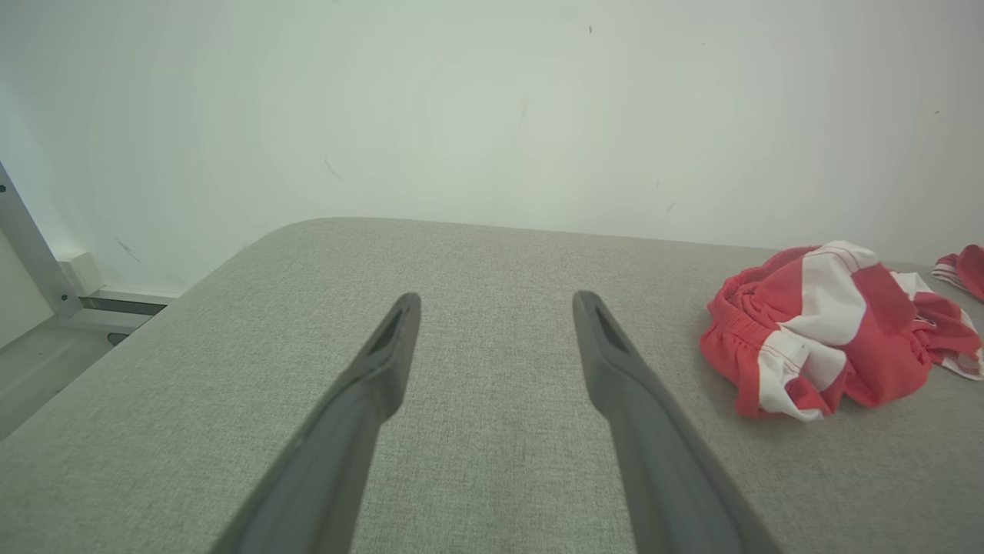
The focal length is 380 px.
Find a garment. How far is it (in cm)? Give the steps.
Position in the image: (835, 328)
Edge pixels: (818, 247), (853, 399)
Size in the image = sqrt((853 - 818)^2 + (399 - 247)^2) = 156 px
Physical size ≈ 10.2 cm
Depth = focal length * physical size / size in the image = 380 * 10.2 / 156 = 24.8 cm
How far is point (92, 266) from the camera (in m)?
0.745
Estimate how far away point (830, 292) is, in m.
0.236
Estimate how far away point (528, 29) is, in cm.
51.9
